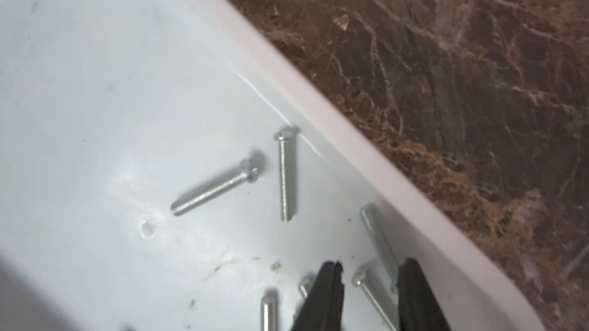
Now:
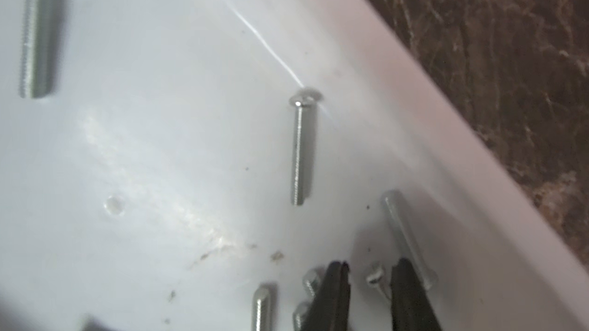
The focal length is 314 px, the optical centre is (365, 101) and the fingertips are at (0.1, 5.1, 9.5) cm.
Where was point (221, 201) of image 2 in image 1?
[229, 221]
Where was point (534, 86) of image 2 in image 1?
[494, 117]
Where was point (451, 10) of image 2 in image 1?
[417, 61]
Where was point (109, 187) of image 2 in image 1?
[143, 214]
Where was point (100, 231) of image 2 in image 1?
[135, 251]
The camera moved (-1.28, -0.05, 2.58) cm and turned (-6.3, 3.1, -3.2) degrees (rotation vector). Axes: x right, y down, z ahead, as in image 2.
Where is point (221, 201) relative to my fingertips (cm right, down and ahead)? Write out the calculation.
Match in image 1: (229, 221)
Lens distortion: small, but non-square pixels can throw off triangulation
Depth by eye ≈ 9.9 cm
Right of the camera ≈ -4.5 cm
Down from the camera ≈ 2.9 cm
Offset = (right, down, depth) − fingertips = (-4.5, 2.9, 9.9) − (0.1, 5.1, 9.5) = (-4.6, -2.2, 0.4) cm
Is that point where the fingertips would close? maybe
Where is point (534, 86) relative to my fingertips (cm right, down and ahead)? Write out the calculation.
Match in image 1: (494, 117)
Lens distortion: small
Corrected for the turn = (494, 117) rotated by (6.3, -3.1, 3.2) degrees = (474, 89)
Parallax in x = 474 − 534 = -60 px
Pixels from centre = 474 − 365 = 109 px
Depth = (focal length × move right − pixels from centre × move ahead) ÷ parallax = (314 × (-1.28) − 109 × 2.58) ÷ (-60) = (-401.92 − 281.22) ÷ (-60) = -683.14 ÷ (-60) = 11.4 cm
Right of the camera = (x − centre x) × depth ÷ focal length = (534 − 365) × 11.4 ÷ 314 = 6.1 cm
Down from the camera = (y − centre y) × depth ÷ focal length = (86 − 101) × 11.4 ÷ 314 = -0.5 cm
Offset = (right, down, depth) − fingertips = (6.1, -0.5, 11.4) − (0.1, 5.1, 9.5) = (6.0, -5.6, 1.9) cm
Is that point where the fingertips would close? no
